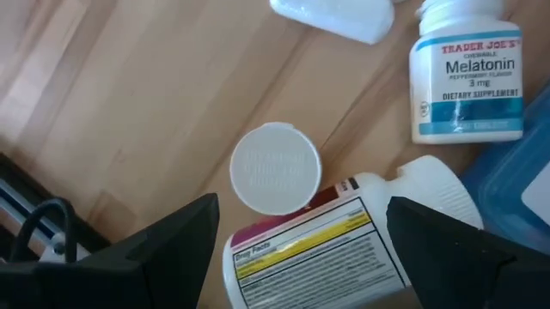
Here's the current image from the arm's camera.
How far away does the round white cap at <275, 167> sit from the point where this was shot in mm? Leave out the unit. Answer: 137
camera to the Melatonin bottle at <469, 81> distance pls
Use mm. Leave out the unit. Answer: 143
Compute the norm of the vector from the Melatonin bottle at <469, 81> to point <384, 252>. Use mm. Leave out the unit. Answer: 99
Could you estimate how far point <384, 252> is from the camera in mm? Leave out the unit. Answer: 136
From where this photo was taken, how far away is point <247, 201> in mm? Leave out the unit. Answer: 140
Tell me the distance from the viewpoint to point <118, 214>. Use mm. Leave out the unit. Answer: 225
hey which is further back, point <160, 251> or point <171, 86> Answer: point <171, 86>
